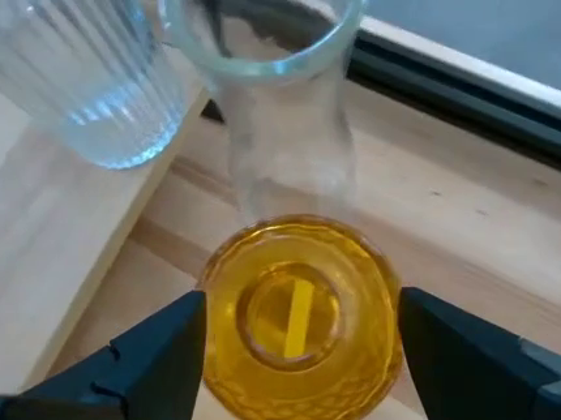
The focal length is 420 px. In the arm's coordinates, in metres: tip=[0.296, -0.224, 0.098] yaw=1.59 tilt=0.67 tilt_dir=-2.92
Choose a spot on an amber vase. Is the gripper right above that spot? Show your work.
Amber vase: pixel (303, 390)
Spot straight below the gripper: (305, 306)
Error right in the picture ≈ -0.001 m
Error up in the picture ≈ -0.021 m
Picture right, in the arm's axes = (cos(yaw), sin(yaw)) = (cos(1.59), sin(1.59)) = (-0.019, 1.000)
Picture up, in the arm's axes = (-sin(yaw), cos(yaw)) = (-1.000, -0.019)
Move = error right × picture right + error up × picture up = -0.001 × (-0.019, 1.000) + (-0.021) × (-1.000, -0.019) = (0.021, -0.001) m
Target = tip + move = (0.296, -0.224) + (0.021, -0.001) = (0.317, -0.225) m
Length of the move = √(0.021² + (-0.001)²) = 0.021 m
Lined up (within 0.02 m)? 0.021 ≥ 0.02, so no
